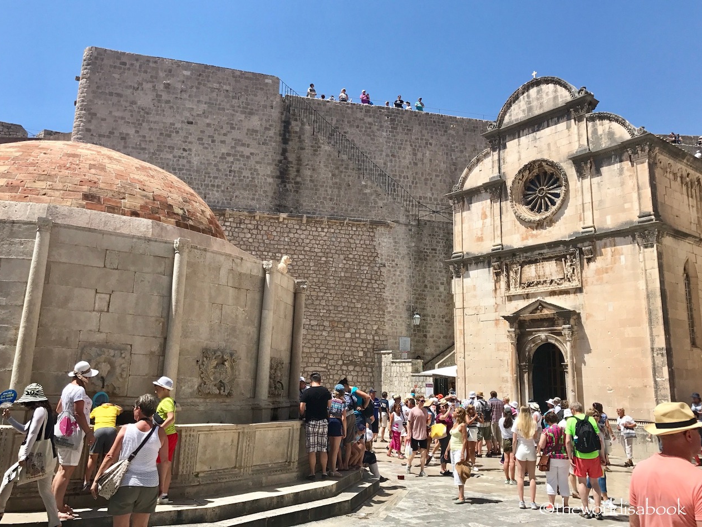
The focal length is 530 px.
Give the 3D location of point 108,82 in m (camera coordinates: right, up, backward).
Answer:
(-11.39, 8.52, -24.70)

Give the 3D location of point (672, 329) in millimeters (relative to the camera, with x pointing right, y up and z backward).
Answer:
(7913, -1626, -12958)

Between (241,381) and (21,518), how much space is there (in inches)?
122

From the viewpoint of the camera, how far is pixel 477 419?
11.4 metres

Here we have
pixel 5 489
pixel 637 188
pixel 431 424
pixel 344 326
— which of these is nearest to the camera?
pixel 5 489

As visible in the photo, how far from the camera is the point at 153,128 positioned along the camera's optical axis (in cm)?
2503

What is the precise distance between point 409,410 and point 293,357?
12.6ft

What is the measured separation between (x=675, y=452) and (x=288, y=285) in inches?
273

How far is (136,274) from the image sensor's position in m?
6.61

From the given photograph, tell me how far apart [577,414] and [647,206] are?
28.8ft

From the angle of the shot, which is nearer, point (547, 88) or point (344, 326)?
point (547, 88)

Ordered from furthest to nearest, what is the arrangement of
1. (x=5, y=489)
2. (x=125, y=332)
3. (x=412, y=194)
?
(x=412, y=194) > (x=125, y=332) > (x=5, y=489)

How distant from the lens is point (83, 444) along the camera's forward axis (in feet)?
17.3

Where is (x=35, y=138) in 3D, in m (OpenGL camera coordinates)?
(-15.61, 6.18, -25.96)

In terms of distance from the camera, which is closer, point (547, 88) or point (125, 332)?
point (125, 332)

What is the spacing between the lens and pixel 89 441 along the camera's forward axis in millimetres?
5347

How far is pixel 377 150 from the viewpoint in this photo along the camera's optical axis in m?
27.4

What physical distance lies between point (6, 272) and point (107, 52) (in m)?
22.7

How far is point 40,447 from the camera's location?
4.57 metres

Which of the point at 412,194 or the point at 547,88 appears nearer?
the point at 547,88

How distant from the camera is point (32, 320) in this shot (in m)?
5.84

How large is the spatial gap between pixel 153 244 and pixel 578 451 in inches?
238

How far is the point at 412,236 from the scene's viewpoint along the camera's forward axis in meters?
24.9
